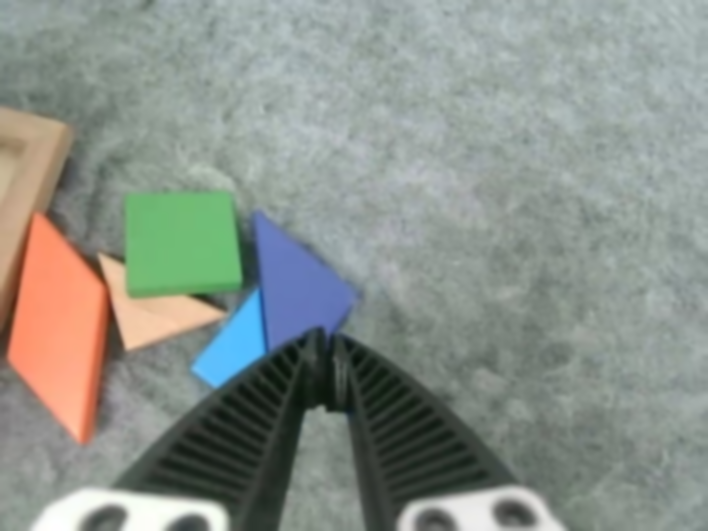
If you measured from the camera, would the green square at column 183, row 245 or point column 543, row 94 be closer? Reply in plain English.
Going with the green square at column 183, row 245.
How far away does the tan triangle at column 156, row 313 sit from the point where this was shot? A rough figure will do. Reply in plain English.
It's about 16 cm away.
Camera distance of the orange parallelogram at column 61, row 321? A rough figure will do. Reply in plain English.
15 cm or so.
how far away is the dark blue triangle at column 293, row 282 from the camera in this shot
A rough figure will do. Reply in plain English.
17 cm from the camera.
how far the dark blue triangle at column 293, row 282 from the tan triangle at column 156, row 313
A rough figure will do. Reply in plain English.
Looks like 5 cm.
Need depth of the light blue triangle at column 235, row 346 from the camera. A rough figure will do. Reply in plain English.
The depth is 16 cm.
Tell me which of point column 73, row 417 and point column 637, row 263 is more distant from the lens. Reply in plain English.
Point column 637, row 263, it's more distant.
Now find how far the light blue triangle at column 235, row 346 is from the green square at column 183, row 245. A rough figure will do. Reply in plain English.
roughly 4 cm
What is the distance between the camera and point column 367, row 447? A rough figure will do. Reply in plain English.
That's 9 cm.
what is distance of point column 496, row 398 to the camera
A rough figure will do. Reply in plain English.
About 18 cm from the camera.
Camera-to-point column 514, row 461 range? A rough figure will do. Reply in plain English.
It's roughly 18 cm from the lens.
